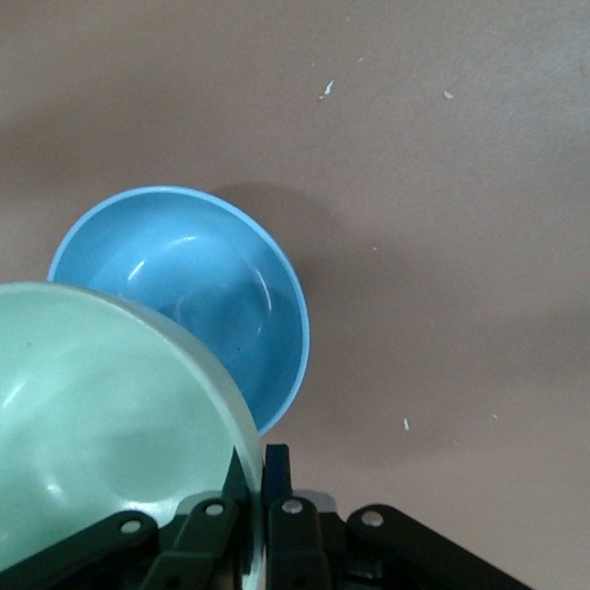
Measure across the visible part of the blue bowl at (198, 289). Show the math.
Actual span ≈ 12.2 cm
Opposite edges: (93, 208), (307, 363)
Apparent span = √((307 - 93)² + (363 - 208)²) = 264 px
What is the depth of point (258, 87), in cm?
24.9
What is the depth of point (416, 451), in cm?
27.6
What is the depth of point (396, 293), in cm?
25.9
